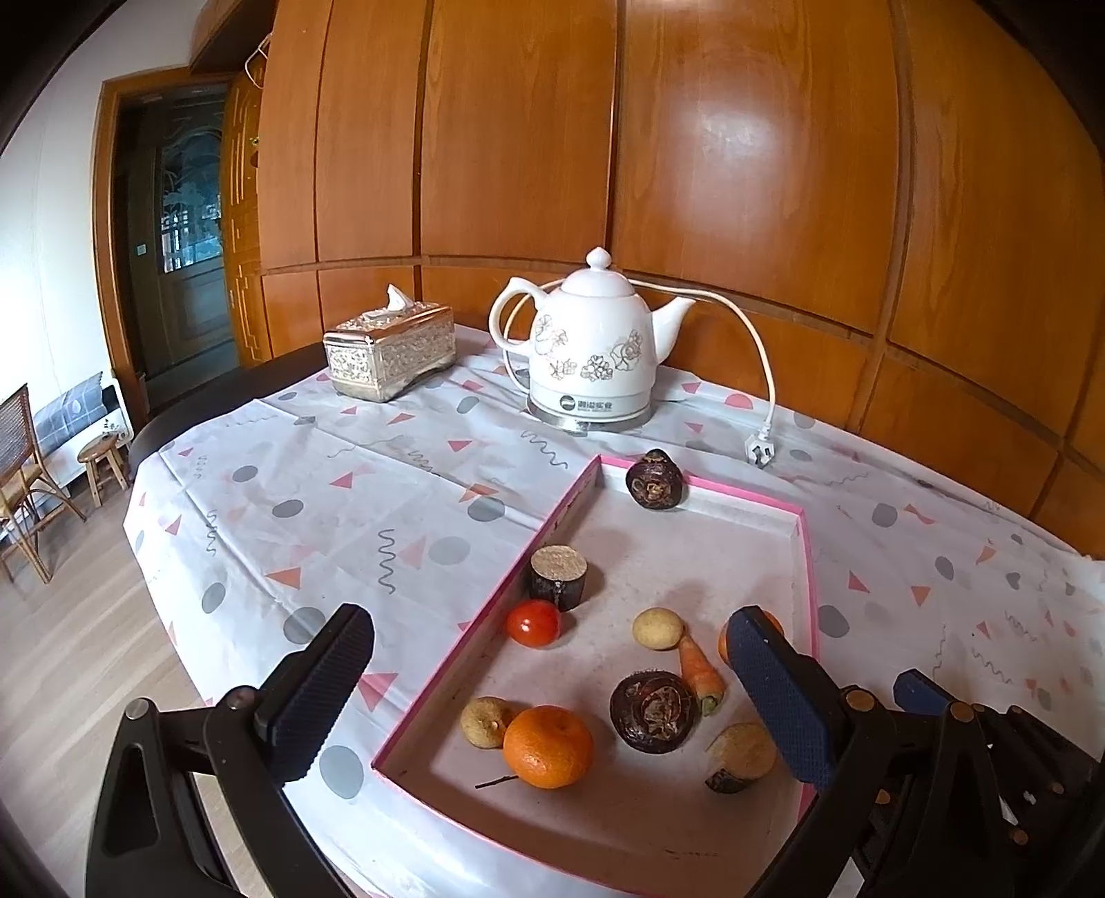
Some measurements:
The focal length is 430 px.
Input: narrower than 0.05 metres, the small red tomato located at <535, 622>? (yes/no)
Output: Yes.
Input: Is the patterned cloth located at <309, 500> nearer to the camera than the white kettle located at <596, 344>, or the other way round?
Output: The closer one is the patterned cloth.
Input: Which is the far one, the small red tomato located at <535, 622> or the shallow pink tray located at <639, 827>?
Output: The small red tomato lies farther out.
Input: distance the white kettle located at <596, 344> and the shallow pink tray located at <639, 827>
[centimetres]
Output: My estimate is 40.1 centimetres.
